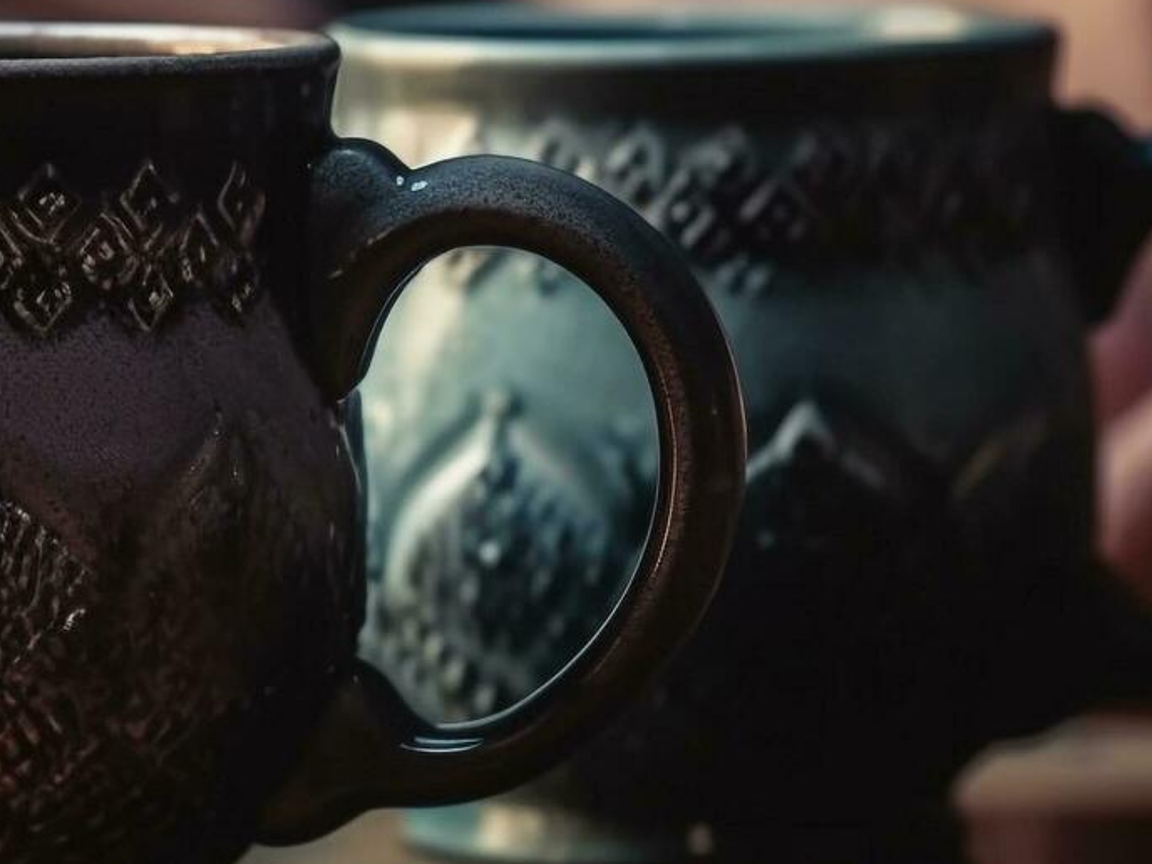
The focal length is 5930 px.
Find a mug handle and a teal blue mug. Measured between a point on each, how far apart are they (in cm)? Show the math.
Mug handle: pixel (678, 524), depth ≈ 59.5 cm
Teal blue mug: pixel (851, 392), depth ≈ 64.9 cm
Difference across the image ≈ 2.7 cm
Depth difference = 64.9 - 59.5 = 5.4 cm
Straight-line distance = √(difference across the image² + depth difference²) = √(2.7² + 5.4²) = 6.0 cm
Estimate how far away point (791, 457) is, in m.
0.648
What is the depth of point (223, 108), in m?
0.594
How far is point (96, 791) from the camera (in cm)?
58.9
